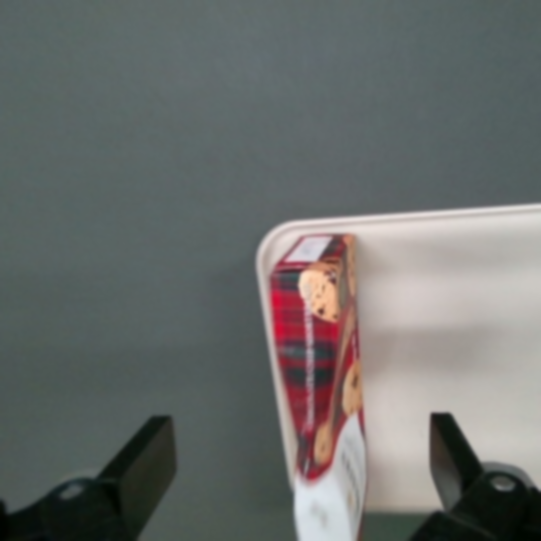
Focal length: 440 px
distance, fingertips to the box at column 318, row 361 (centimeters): 2.7
